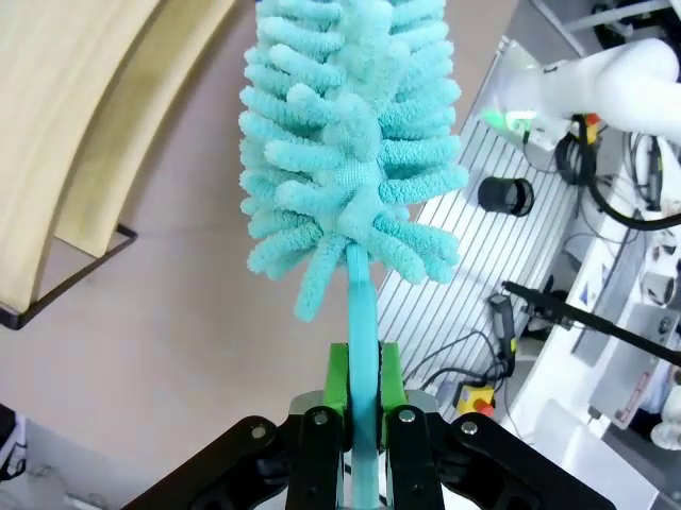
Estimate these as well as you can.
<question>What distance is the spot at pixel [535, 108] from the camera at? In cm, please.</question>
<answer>roughly 69.1 cm</answer>
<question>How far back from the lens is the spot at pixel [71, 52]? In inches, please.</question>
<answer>roughly 6.5 in</answer>
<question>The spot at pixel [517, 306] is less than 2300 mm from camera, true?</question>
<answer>yep</answer>
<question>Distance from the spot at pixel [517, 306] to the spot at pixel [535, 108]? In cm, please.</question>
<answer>roughly 48.6 cm</answer>
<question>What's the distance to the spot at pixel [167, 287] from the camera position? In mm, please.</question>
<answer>roughly 535 mm</answer>
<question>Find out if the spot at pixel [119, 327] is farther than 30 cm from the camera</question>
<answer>yep</answer>
